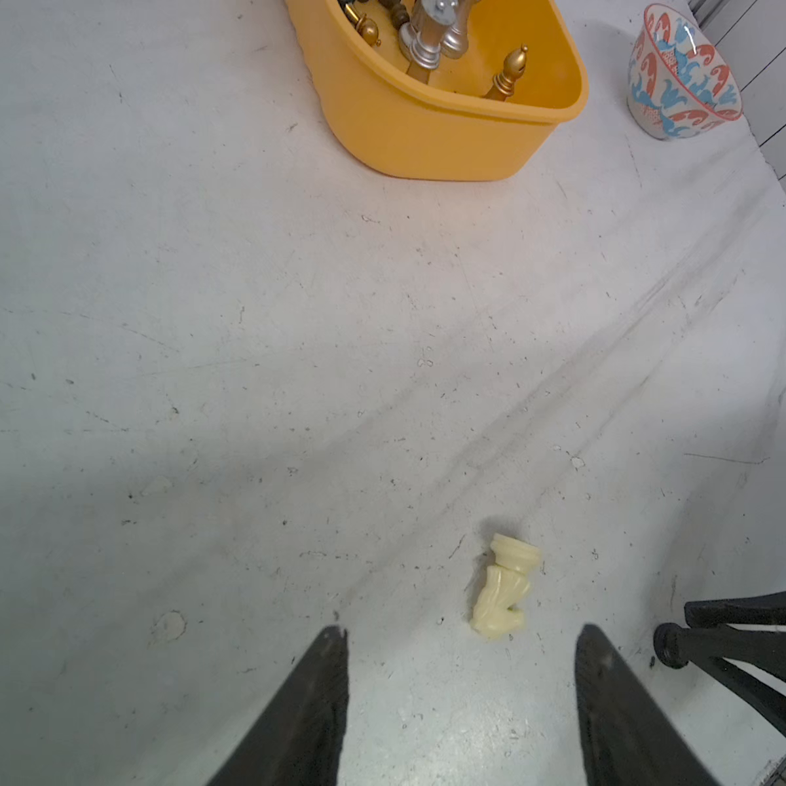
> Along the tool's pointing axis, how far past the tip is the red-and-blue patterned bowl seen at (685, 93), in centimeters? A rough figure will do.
37 cm
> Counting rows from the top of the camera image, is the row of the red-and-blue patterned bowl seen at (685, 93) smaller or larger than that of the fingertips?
Smaller
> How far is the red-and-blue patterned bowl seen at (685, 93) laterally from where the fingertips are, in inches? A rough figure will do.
Right 8 in
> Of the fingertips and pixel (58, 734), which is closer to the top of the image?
The fingertips
